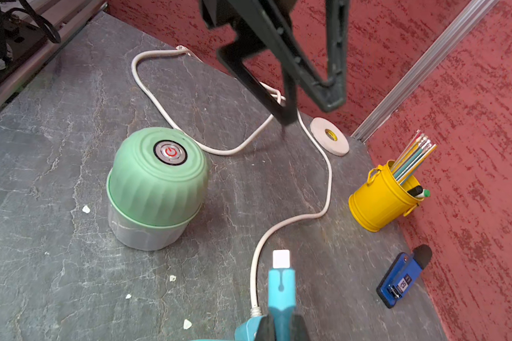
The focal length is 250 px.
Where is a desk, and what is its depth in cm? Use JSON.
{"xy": [24, 282], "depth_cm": 21.8}
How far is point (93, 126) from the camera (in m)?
0.34
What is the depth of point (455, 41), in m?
0.64
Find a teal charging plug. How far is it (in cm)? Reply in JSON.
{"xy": [282, 282], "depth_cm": 9.8}
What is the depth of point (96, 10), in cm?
49.0
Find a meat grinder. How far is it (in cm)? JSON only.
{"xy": [157, 178], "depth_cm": 21.6}
